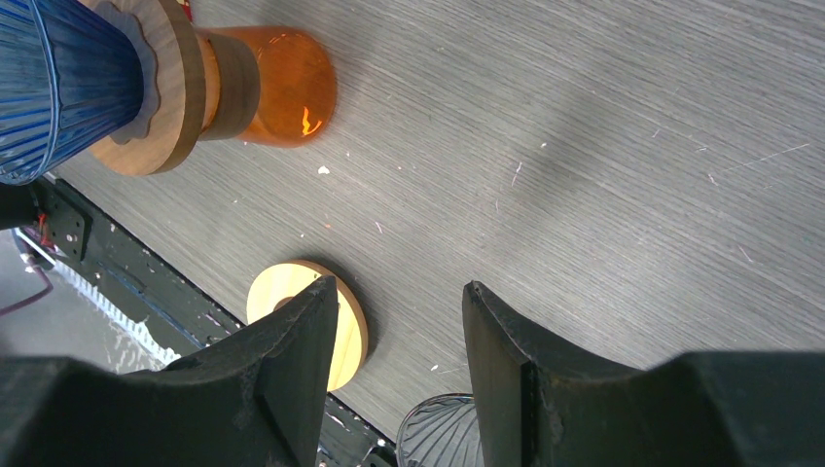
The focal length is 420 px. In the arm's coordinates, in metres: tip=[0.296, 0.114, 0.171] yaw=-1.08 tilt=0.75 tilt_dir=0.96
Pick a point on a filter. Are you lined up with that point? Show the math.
Filter: at (70, 68)
Where the gripper would land, going straight down: (493, 217)
Error right in the picture ≈ -0.120 m
Error up in the picture ≈ 0.079 m
Picture right, in the arm's axes = (cos(yaw), sin(yaw)) = (cos(-1.08), sin(-1.08)) = (0.471, -0.882)
Picture up, in the arm's axes = (-sin(yaw), cos(yaw)) = (0.882, 0.471)
Move = error right × picture right + error up × picture up = -0.120 × (0.471, -0.882) + 0.079 × (0.882, 0.471) = (0.013, 0.143) m
New position = tip + move = (0.296, 0.114) + (0.013, 0.143) = (0.309, 0.257) m
Length of the move = √(0.013² + 0.143²) = 0.144 m
Lined up (within 0.02 m)? 0.144 ≥ 0.02, so no
